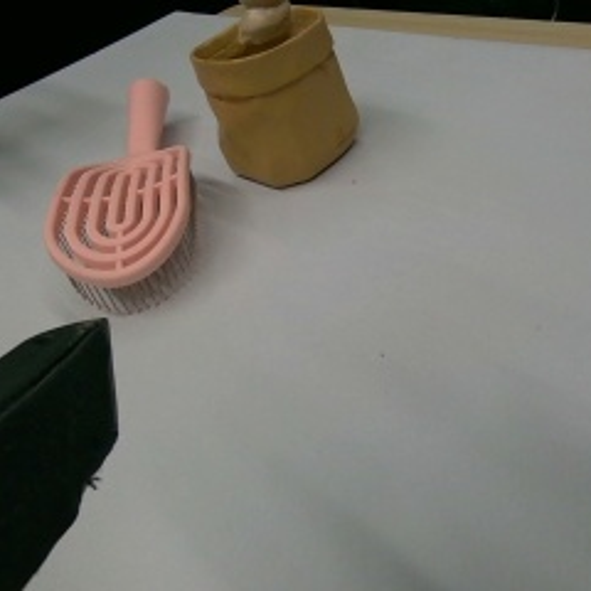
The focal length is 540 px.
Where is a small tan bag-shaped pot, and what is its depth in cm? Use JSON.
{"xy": [279, 102], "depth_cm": 27.7}
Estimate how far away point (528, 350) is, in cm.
19.9
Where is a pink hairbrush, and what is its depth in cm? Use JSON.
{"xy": [129, 215], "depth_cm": 26.4}
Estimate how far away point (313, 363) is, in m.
0.216
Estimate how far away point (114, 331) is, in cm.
25.5
